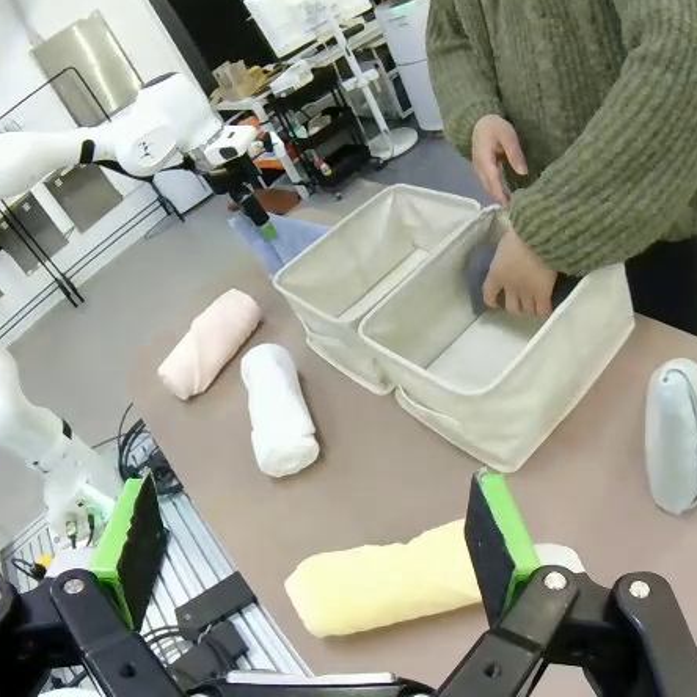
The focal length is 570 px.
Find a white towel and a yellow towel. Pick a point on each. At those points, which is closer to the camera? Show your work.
White towel: at (286, 446), depth ≈ 71.6 cm
Yellow towel: at (366, 587), depth ≈ 51.1 cm
Comparison: 51.1 < 71.6
Closer to the camera: yellow towel
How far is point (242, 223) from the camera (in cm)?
101.5
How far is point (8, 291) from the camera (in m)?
3.993
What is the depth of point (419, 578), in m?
0.493
